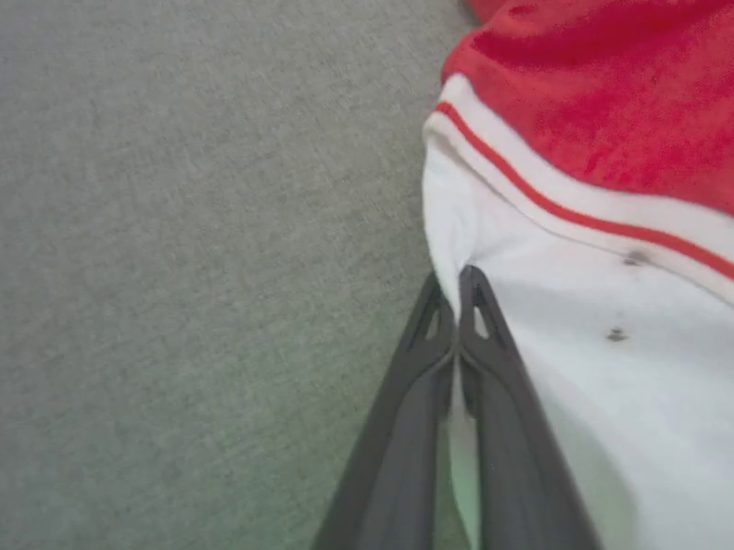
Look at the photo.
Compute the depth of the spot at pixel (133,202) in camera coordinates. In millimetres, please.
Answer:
I'd say 136 millimetres.
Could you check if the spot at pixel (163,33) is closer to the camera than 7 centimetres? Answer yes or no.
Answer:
no
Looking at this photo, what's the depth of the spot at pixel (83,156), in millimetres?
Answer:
Somewhere near 144 millimetres.
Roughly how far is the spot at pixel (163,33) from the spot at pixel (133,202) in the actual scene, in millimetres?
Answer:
It's about 69 millimetres.
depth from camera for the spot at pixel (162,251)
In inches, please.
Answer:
It's about 5.1 inches away.
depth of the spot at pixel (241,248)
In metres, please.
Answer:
Estimated at 0.123 metres.
